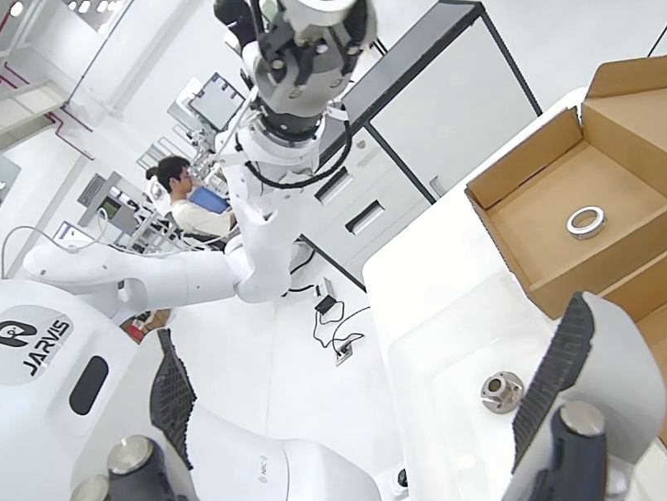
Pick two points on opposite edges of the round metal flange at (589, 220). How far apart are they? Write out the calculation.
True span ≈ 5.3 cm
Opposite edges: (568, 231), (604, 213)
Span in the image = √((604 − 568)² + (231 − 213)²) = 40 px
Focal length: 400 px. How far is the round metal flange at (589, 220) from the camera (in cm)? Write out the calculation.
Distance from the camera = focal length × true span ÷ span in the image = 400 × 5.3 ÷ 40 = 53.0 cm
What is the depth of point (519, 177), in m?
0.71
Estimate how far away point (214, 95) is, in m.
4.21
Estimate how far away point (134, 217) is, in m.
5.04
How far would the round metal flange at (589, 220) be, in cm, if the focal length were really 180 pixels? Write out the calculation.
Distance from the camera = focal length × true span ÷ span in the image = 180 × 5.3 ÷ 40 = 23.9 cm
